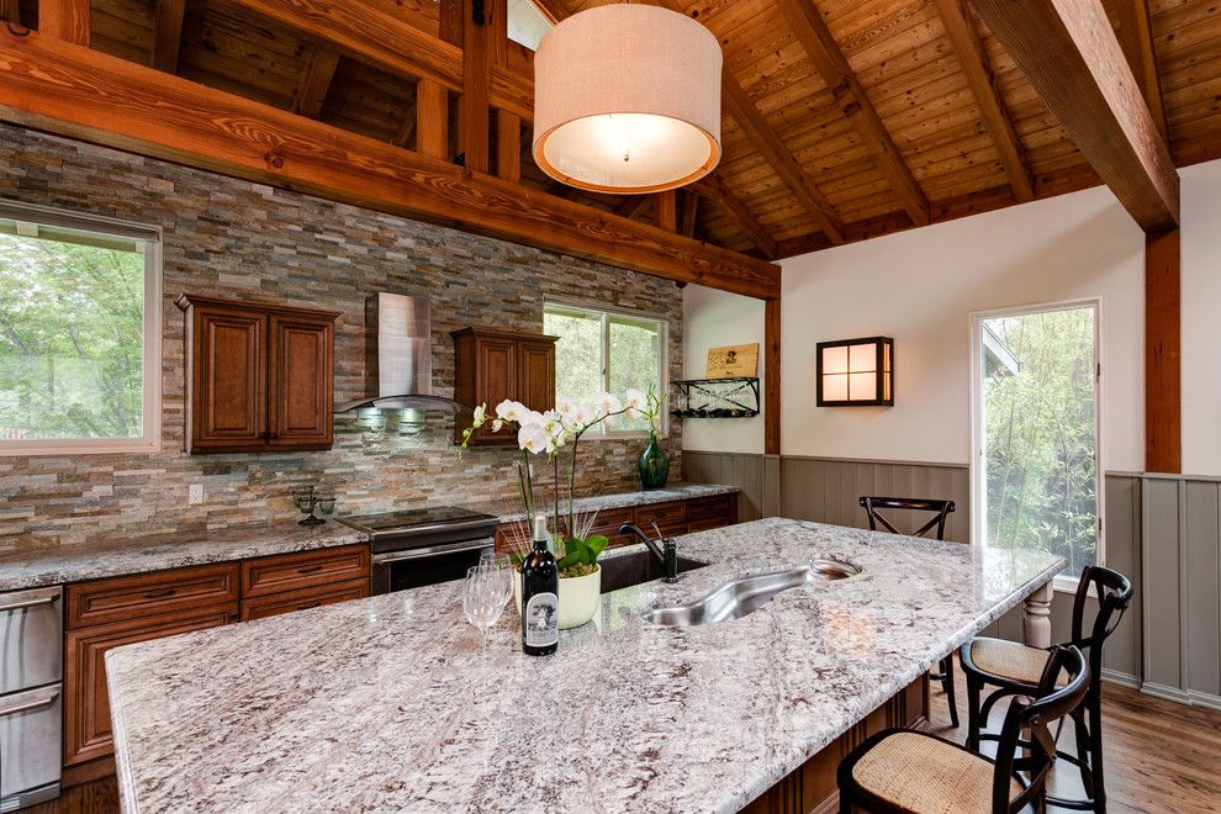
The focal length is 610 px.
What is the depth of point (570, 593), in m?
1.630
